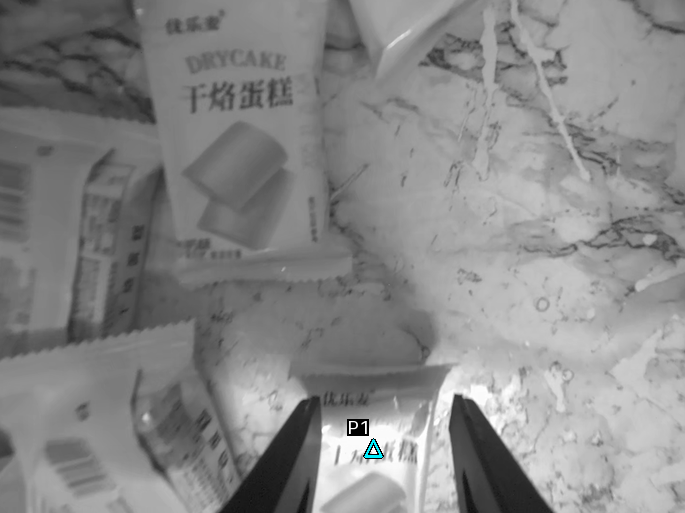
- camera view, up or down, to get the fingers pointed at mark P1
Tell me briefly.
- Down, toward mark P1.
